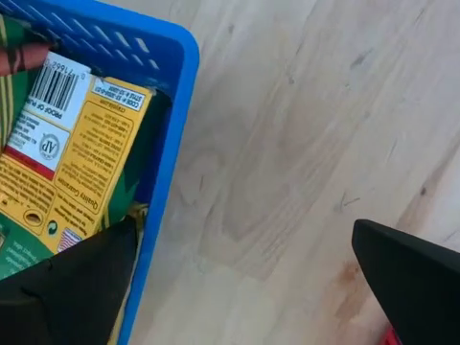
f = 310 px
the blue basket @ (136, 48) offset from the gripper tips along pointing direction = 10 mm
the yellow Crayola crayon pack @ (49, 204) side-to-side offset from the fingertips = 68 mm to the left
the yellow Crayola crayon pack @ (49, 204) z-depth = 107 mm
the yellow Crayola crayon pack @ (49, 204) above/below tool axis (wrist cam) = 10 mm up
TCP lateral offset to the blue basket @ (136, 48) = 36 mm to the left
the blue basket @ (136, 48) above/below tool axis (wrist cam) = 60 mm up
